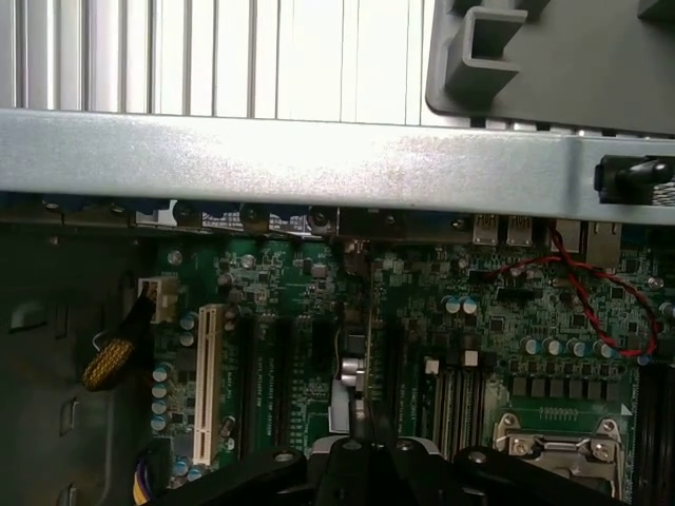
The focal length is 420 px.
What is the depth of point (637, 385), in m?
0.23
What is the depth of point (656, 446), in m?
0.23
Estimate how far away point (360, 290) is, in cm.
23.4
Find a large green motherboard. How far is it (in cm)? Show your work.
Location: (498, 363)
Edges: (156, 360), (638, 375)
Apparent span = √((638 - 156)² + (375 - 360)²) = 482 px
Physical span ≈ 27.4 cm
Distance = focal length × physical span / apparent span = 420 × 27.4 / 482 = 23.9 cm
